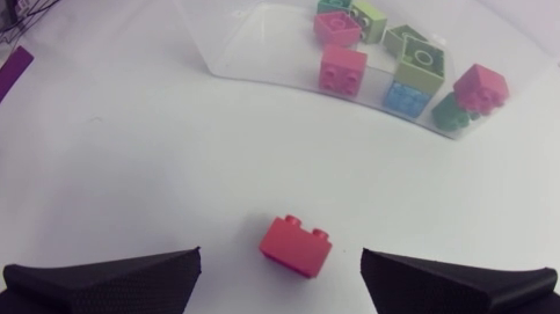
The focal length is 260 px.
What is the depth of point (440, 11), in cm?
9.2
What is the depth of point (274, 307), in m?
0.14
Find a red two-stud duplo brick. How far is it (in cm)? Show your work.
Location: (297, 245)
Opposite edges: (267, 230), (325, 259)
Apparent size = sqrt((325 - 267)^2 + (259 - 230)^2) = 65 px
Real size ≈ 3.2 cm
Distance from the camera = focal length * real size / apparent size = 260 * 3.2 / 65 = 12.8 cm
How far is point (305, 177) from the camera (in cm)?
17.2
